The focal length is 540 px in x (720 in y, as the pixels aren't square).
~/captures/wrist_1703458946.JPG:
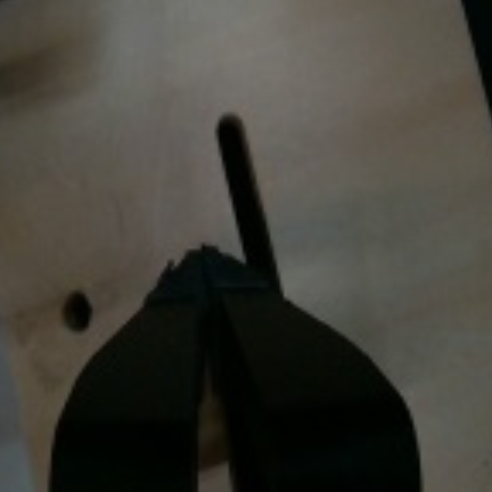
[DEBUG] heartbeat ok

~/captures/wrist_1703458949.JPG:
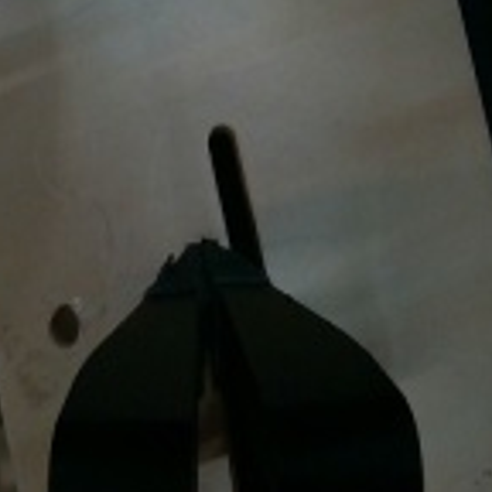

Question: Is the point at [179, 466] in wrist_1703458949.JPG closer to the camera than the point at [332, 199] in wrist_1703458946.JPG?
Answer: yes

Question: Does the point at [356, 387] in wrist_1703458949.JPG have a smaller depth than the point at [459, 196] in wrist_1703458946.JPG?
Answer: yes

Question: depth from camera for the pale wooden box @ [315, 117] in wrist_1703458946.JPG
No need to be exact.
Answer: 17 centimeters

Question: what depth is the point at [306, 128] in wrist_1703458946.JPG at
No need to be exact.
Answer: 17 centimeters

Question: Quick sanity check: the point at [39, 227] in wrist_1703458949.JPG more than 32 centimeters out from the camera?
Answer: no

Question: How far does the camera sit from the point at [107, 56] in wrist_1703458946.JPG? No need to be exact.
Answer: 16 centimeters

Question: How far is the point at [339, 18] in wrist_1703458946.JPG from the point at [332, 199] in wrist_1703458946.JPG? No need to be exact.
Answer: 4 centimeters

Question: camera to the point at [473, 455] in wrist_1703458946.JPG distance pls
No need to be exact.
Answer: 17 centimeters

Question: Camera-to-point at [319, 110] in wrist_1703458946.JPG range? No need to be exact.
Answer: 17 centimeters

